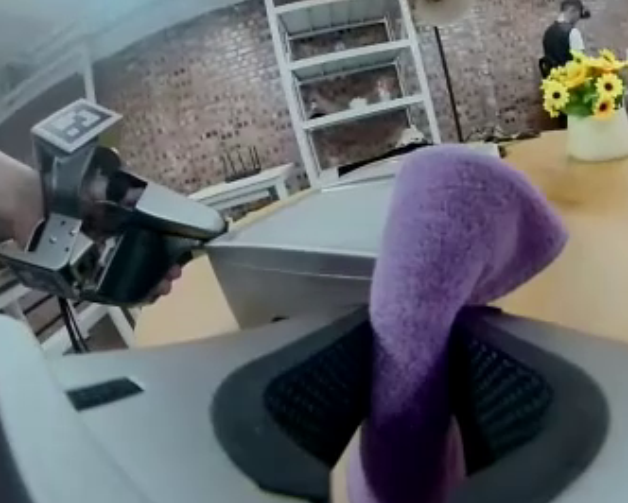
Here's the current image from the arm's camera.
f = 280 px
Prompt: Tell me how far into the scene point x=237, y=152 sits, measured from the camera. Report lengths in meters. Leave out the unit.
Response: 2.68

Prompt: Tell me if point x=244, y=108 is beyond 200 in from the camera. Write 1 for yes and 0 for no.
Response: 0

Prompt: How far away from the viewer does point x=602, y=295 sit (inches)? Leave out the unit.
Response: 5

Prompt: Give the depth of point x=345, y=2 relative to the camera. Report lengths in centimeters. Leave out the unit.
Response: 157

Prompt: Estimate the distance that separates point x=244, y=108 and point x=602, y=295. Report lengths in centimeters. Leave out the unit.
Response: 287

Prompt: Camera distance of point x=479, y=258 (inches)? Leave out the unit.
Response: 3

